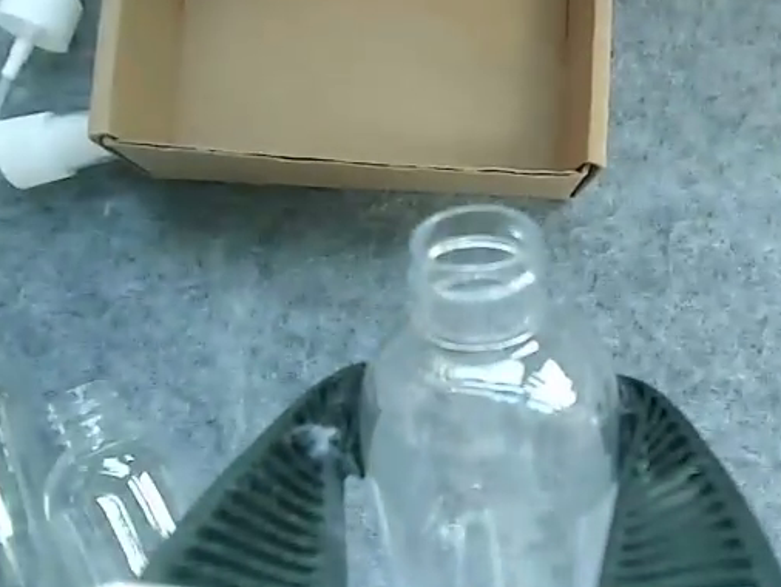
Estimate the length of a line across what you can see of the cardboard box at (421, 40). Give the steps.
Physical size ≈ 15.3 cm
Endpoints: (99, 35), (608, 44)
Apparent size = √((608 − 99)² + (44 − 35)²) = 509 px
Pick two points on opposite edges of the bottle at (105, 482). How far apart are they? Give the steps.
Physical size ≈ 4.0 cm
Endpoints: (43, 504), (163, 462)
Apparent size = √((163 − 43)² + (504 − 462)²) = 127 px
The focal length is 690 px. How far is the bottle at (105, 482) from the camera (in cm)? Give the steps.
Depth = focal length × physical size ÷ apparent size = 690 × 4.0 ÷ 127 = 21.7 cm
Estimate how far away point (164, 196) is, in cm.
24.3
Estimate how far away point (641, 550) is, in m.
0.086
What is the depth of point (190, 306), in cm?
23.8
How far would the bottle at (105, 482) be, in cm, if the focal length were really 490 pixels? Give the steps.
Depth = focal length × physical size ÷ apparent size = 490 × 4.0 ÷ 127 = 15.4 cm
